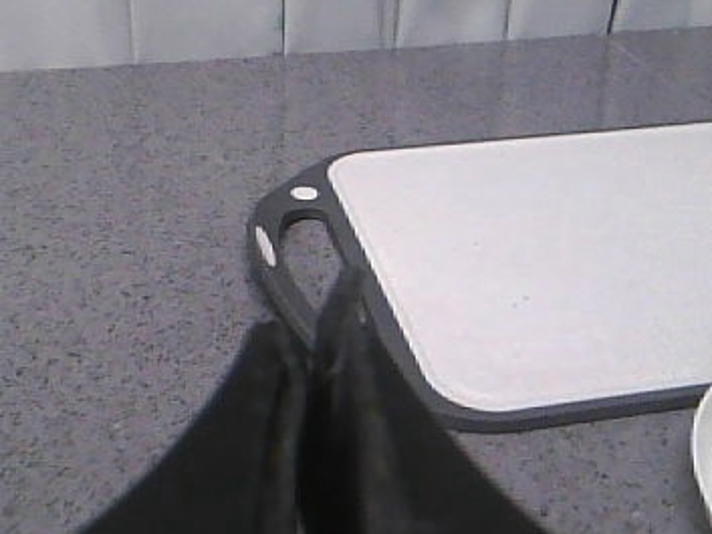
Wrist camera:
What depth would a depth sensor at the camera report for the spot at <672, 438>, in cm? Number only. 41.6
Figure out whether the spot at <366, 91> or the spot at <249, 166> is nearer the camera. spot at <249, 166>
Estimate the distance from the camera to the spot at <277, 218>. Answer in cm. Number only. 52.5
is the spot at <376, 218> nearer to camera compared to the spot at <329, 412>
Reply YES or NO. NO
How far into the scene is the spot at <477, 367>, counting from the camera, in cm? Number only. 43.9
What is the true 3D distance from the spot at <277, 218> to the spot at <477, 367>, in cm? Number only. 14.5
